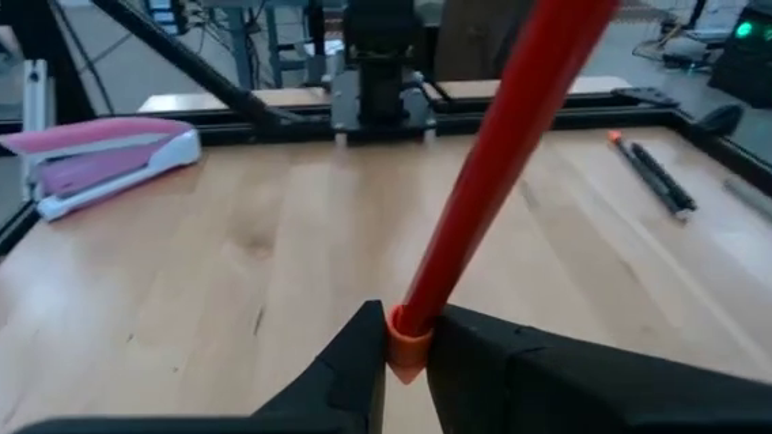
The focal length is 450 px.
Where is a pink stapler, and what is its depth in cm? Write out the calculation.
Location: (91, 158)
Edge pixels: (94, 120), (109, 196)
Apparent size = √((109 - 94)² + (196 - 120)²) = 77 px
Real size ≈ 7.4 cm
Distance = focal length · real size / apparent size = 450 · 7.4 / 77 = 43.2 cm
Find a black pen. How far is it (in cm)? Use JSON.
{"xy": [677, 211], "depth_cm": 40.8}
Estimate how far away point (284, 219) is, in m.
0.414
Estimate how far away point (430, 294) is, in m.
0.086
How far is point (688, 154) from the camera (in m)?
0.504
